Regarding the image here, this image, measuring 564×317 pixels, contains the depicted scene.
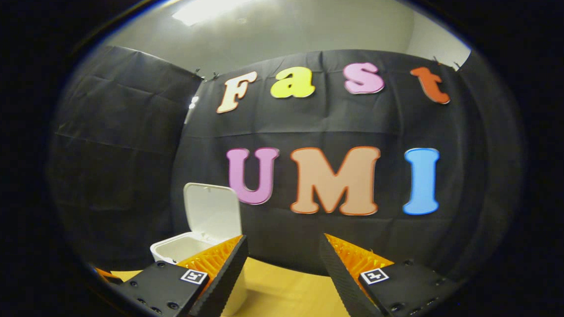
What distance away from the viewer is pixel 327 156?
2.026ft

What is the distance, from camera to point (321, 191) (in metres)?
0.602

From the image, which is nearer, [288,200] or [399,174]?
[399,174]

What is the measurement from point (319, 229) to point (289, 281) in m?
0.281

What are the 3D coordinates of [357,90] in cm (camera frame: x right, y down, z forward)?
(32.8, -35.5, 60.9)

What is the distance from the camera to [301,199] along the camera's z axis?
631 mm

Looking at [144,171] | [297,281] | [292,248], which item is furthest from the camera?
[144,171]

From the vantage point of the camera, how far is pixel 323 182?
1.981 ft

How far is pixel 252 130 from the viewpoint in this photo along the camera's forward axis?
2.629 feet

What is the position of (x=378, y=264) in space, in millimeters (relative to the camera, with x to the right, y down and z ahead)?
(65, 76, 70)

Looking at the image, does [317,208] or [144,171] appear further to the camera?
[144,171]

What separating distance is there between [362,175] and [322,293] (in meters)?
0.522

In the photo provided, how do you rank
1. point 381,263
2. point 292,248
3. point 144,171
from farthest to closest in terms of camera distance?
point 144,171
point 292,248
point 381,263

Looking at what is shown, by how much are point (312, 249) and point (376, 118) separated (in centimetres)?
65.9

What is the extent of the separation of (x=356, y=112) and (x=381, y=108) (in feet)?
0.369

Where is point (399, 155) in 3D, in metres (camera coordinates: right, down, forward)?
(0.434, -0.031, 0.491)

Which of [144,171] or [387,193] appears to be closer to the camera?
[387,193]

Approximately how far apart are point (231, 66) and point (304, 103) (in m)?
0.903

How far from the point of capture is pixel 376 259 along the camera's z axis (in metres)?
0.077

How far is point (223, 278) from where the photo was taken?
0.067 meters

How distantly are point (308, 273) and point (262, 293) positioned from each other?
0.255m

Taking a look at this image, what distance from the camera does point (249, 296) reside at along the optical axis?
1.145ft

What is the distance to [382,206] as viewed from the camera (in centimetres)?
48.4
